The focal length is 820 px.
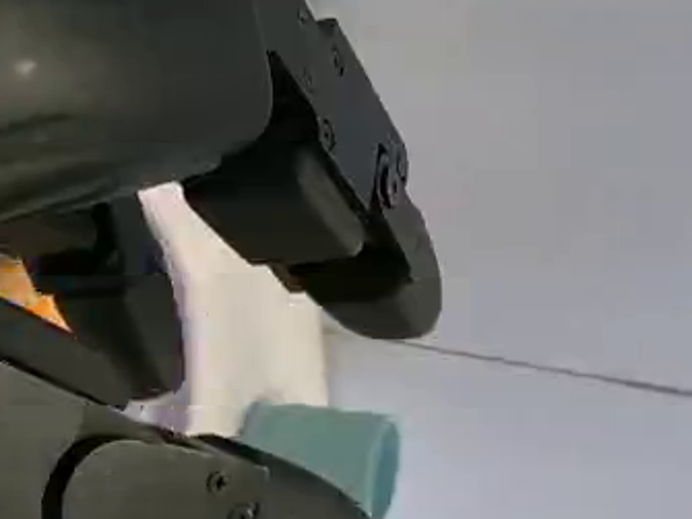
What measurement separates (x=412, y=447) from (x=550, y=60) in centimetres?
35.8

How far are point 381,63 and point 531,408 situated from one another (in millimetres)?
288

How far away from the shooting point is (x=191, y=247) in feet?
1.53

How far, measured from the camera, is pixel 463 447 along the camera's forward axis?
0.69m

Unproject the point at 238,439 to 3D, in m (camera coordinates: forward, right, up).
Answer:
(0.550, -0.074, -0.124)

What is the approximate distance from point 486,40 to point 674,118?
120mm

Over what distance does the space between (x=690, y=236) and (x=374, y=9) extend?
9.64 inches

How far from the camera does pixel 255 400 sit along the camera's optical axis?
580 mm

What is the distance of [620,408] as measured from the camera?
0.61 meters

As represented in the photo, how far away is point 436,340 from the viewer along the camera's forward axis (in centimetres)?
64.8

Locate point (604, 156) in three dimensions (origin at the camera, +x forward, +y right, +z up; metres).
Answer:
(0.525, 0.158, 0.063)

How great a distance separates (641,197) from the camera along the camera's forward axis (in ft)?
1.73

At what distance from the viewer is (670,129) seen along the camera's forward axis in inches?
19.78

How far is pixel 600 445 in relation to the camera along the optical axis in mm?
630

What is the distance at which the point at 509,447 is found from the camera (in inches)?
26.36

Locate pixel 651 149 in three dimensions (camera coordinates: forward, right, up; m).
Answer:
(0.512, 0.182, 0.065)

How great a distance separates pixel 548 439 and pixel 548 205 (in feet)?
0.67

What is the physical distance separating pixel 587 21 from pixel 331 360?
343 millimetres
